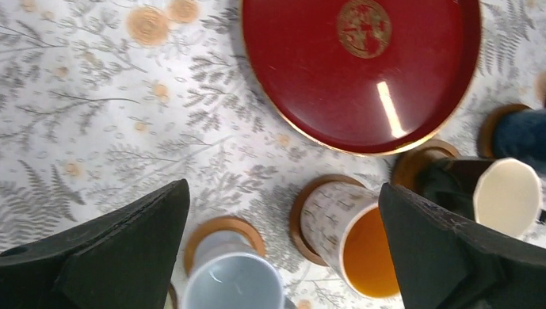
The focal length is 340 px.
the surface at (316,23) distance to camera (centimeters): 38.5
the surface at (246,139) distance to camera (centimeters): 38.3
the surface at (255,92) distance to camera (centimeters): 38.1
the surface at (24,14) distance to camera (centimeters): 33.1
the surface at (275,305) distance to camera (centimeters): 29.8
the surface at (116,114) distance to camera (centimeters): 35.4
